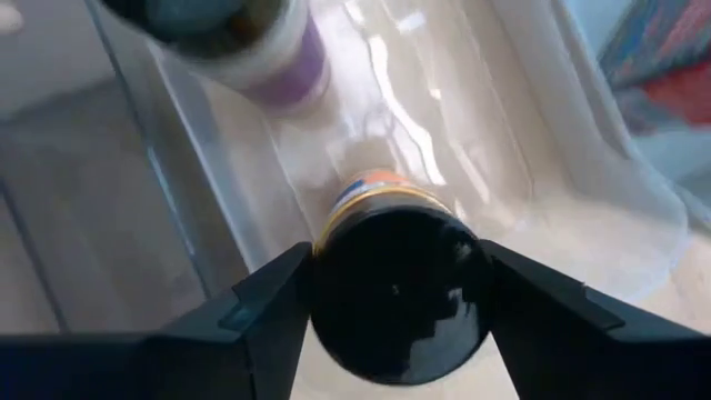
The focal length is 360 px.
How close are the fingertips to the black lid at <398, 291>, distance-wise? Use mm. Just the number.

25

